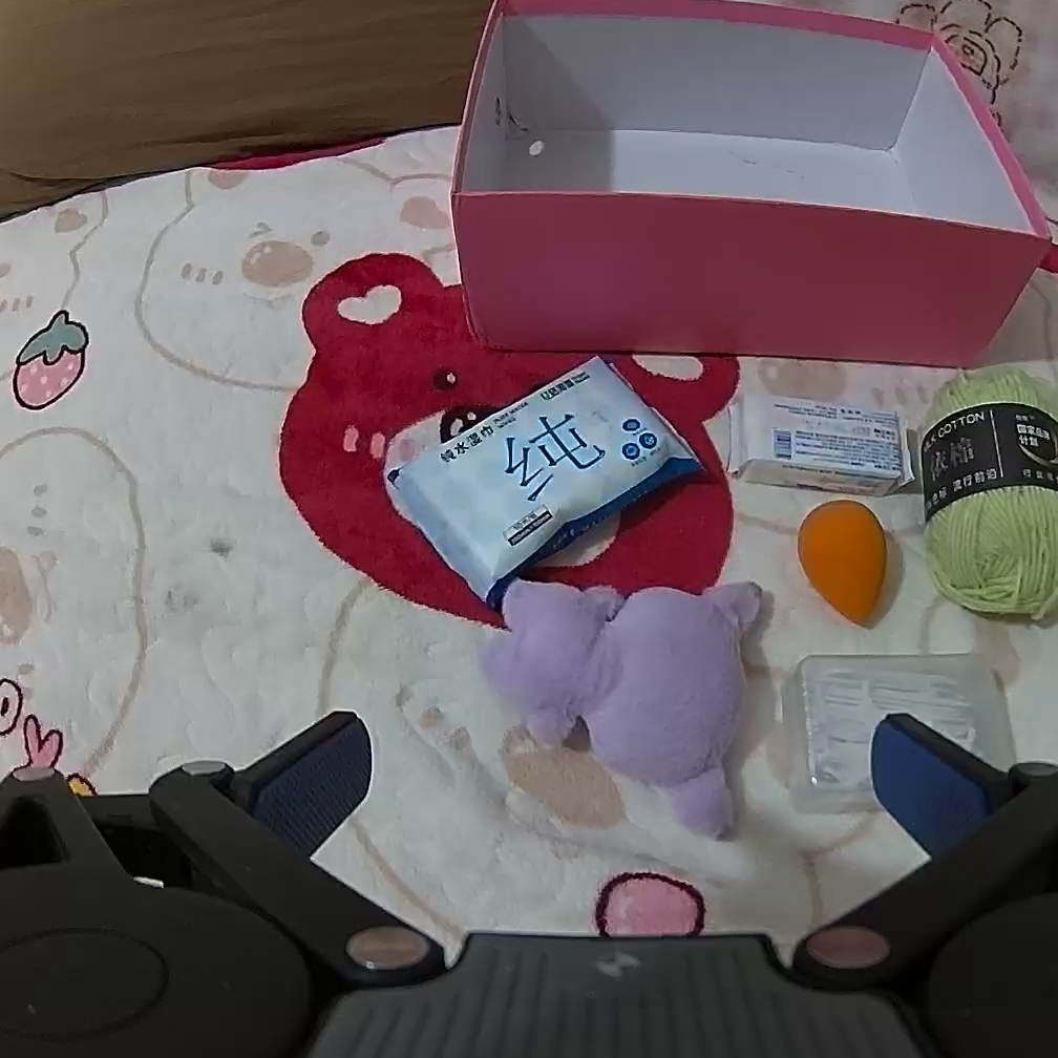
Suppose I flip the picture like a mirror. Where does the light green yarn ball land relative to the blue-and-white packet at (513, 489): right or left?
Answer: left
To move the light green yarn ball toward the frame edge it is already nearest, should the wrist yaw left or right?
Answer: left
